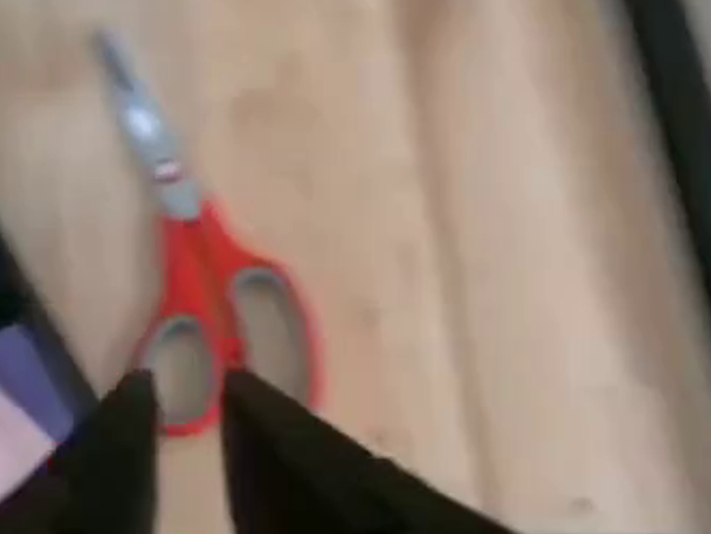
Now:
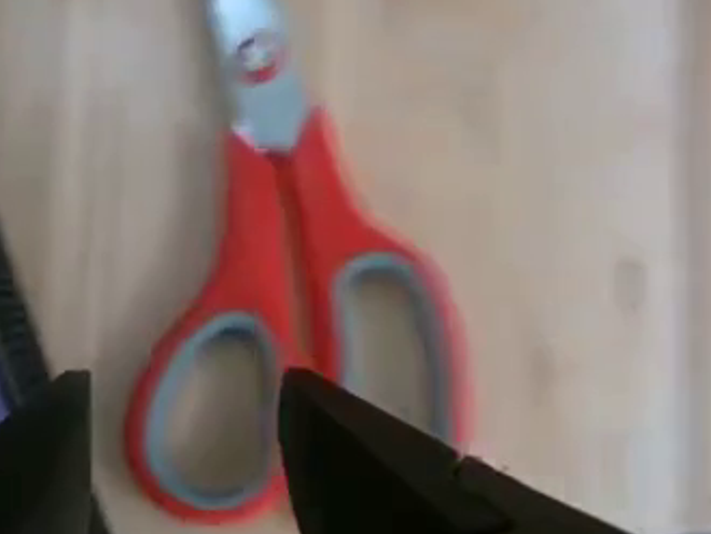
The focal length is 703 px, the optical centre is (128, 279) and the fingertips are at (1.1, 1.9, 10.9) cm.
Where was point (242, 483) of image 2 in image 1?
[192, 411]
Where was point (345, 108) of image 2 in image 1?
[224, 187]
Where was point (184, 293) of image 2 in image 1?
[147, 307]
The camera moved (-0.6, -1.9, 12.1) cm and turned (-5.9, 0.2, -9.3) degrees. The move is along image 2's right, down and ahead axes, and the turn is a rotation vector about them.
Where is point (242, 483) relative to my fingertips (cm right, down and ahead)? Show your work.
In image 1: (192, 411)
Lens distortion: small
Corrected for the turn = (192, 411) rotated by (5.9, -0.2, 9.3) degrees = (173, 346)
Shift in y = 346 − 483 = -137 px
Pixels from centre = 346 − 279 = 67 px
Depth = (focal length × move down − pixels from centre × move ahead) / shift = (703 × (-1.9) − 67 × 12.1) / (-137) = (-1335.7 − 810.7) / (-137) = -2146.4 / (-137) = 15.7 cm
Right of the camera = (x − centre x) × depth / focal length = (242 − 128) × 15.7 / 703 = 2.5 cm
Down from the camera = (y − centre y) × depth / focal length = (483 − 279) × 15.7 / 703 = 4.6 cm
Offset = (right, down, depth) − fingertips = (2.5, 4.6, 15.7) − (1.1, 1.9, 10.9) = (1.4, 2.7, 4.8) cm
Would the fingertips close on that exact spot? no
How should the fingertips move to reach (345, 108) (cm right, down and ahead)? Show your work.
In image 1: (224, 187)
Lens distortion: small
Corrected for the turn = (224, 187) rotated by (5.9, -0.2, 9.3) degrees = (243, 129)
Shift in x = 243 − 345 = -102 px
Pixels from centre = 243 − 128 = 115 px
Depth = (focal length × move right − pixels from centre × move ahead) / shift = (703 × (-0.6) − 115 × 12.1) / (-102) = (-421.8 − 1391.5) / (-102) = -1813.3 / (-102) = 17.8 cm
Right of the camera = (x − centre x) × depth / focal length = (345 − 128) × 17.8 / 703 = 5.5 cm
Down from the camera = (y − centre y) × depth / focal length = (108 − 279) × 17.8 / 703 = -4.3 cm
Offset = (right, down, depth) − fingertips = (5.5, -4.3, 17.8) − (1.1, 1.9, 10.9) = (4.4, -6.2, 6.9) cm
Would the fingertips close on that exact spot? no
